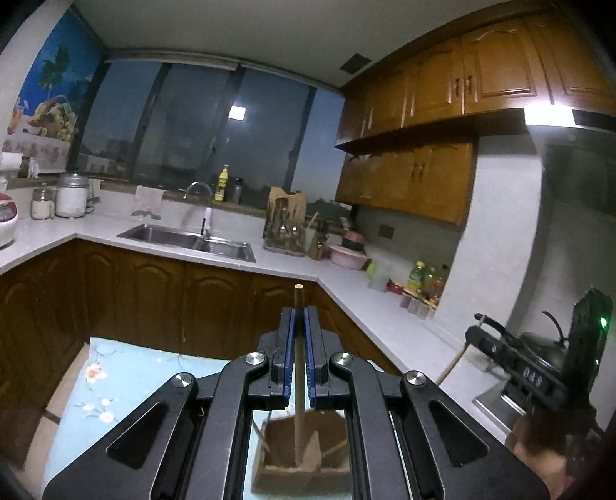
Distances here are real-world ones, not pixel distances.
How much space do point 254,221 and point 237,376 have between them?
166.9cm

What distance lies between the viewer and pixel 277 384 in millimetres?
69

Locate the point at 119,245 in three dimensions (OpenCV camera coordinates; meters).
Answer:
(-0.904, -0.037, 0.971)

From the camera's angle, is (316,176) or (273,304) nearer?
(273,304)

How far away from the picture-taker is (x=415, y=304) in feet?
3.353

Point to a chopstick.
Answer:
[298,357]

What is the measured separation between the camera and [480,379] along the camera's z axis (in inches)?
20.46

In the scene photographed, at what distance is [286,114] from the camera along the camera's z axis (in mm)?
1744

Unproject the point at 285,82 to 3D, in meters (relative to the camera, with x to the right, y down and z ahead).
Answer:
(-0.093, -1.460, 1.666)

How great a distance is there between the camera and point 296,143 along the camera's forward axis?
181.9cm

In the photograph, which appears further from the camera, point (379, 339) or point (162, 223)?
point (162, 223)

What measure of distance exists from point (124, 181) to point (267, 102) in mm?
1297

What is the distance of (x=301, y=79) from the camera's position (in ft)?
5.370

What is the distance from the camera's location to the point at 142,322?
1107 mm

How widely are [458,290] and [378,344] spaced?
0.404m

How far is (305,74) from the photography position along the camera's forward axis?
1.594 meters

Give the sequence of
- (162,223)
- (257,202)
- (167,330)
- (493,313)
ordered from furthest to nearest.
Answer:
(257,202), (162,223), (167,330), (493,313)

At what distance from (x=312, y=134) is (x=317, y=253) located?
1.003 metres
